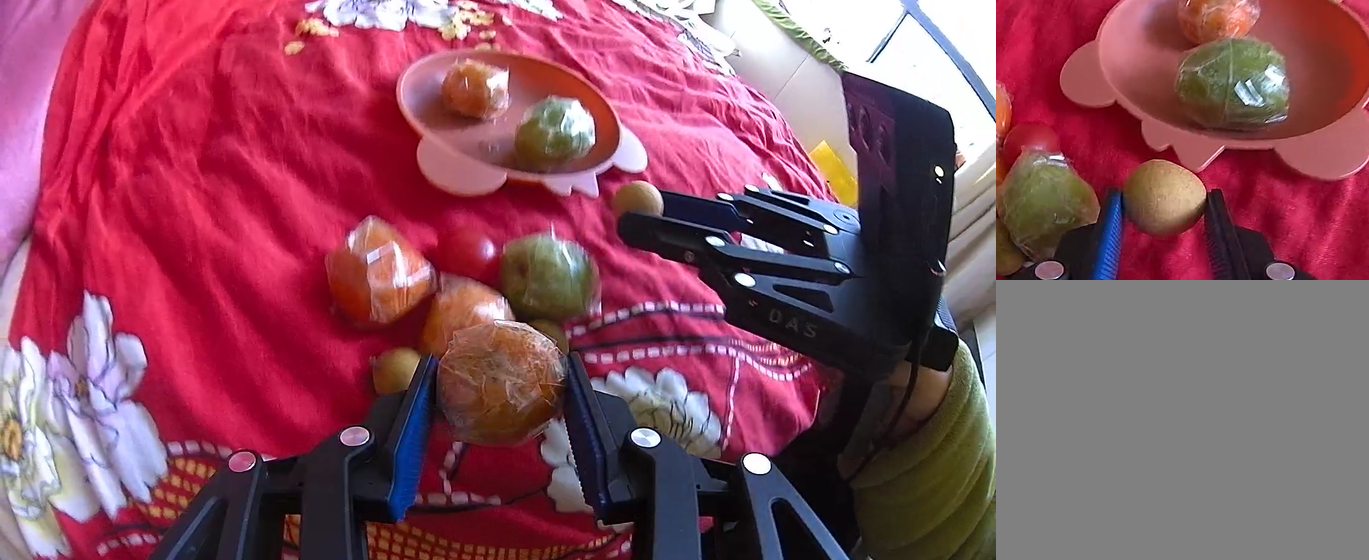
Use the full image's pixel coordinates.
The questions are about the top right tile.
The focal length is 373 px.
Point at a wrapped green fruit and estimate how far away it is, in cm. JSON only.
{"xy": [1231, 85], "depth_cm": 15.5}
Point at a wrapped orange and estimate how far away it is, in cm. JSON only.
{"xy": [1215, 12], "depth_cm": 20.4}
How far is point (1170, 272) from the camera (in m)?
0.135
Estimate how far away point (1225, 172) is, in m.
0.160
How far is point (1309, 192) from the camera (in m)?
0.144
